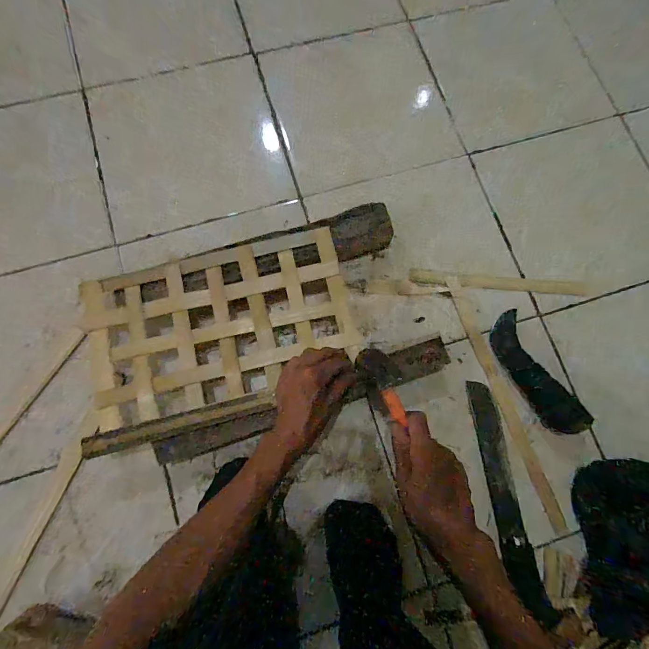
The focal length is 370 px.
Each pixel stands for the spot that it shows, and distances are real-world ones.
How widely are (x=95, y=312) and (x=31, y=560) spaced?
0.328m

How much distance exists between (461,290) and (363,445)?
0.278m

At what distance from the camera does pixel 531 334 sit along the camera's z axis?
0.561 meters

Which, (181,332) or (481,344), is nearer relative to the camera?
(181,332)

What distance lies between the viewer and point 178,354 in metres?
0.480

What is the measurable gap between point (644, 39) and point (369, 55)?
0.511 m

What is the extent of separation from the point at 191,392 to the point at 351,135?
0.481 metres

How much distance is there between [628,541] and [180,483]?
1.962ft

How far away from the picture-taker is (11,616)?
0.462m

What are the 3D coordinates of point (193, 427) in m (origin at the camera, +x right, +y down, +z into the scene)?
(-0.168, 0.131, 0.470)

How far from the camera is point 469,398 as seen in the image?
53.9 centimetres

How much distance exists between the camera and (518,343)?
55.5 centimetres

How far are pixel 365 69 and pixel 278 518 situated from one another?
0.747 metres

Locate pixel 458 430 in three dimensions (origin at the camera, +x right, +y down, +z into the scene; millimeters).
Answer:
(195, 153, 533)

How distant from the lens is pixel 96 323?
1.654 feet

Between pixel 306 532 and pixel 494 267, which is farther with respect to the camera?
pixel 494 267

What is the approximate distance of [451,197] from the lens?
607 millimetres

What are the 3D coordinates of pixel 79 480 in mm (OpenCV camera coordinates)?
(-326, 208, 489)

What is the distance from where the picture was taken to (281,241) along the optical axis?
1.707 feet

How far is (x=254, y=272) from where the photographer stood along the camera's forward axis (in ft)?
1.689

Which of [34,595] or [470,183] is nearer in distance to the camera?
[34,595]
